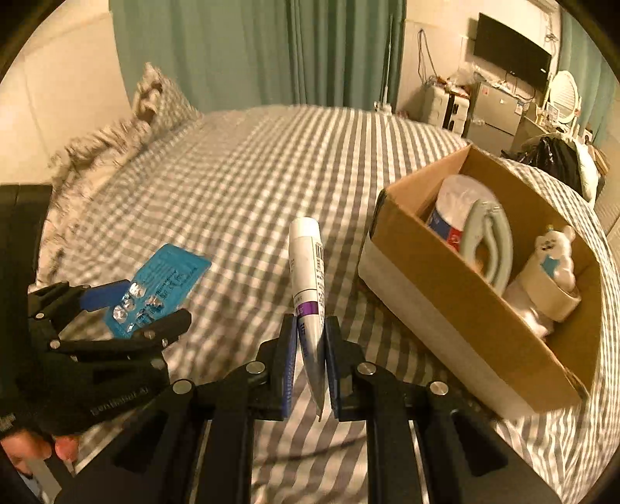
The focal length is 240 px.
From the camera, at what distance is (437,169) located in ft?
0.577

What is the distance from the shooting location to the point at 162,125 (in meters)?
0.429

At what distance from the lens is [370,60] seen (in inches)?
55.33

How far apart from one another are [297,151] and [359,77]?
6.026 ft

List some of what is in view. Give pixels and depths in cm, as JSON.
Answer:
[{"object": "tube", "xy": [308, 287], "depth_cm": 12.1}, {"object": "box", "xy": [457, 306], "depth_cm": 12.2}]

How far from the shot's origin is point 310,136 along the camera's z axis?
1.274 feet

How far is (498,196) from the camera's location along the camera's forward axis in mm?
202

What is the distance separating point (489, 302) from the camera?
10.2 cm

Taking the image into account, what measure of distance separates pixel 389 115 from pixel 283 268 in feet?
1.470

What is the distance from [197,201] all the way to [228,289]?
6.09 inches

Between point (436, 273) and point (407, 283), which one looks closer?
point (436, 273)

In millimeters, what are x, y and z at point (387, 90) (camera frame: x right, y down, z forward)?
(652, -1421, 1553)

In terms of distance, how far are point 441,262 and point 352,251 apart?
129 millimetres

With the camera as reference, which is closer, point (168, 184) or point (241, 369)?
point (241, 369)

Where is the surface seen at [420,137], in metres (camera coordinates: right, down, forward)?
(0.215, -0.239, 0.384)

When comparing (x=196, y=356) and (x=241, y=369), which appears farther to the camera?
(x=196, y=356)

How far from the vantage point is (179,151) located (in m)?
0.398

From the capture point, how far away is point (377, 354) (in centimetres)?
17.5
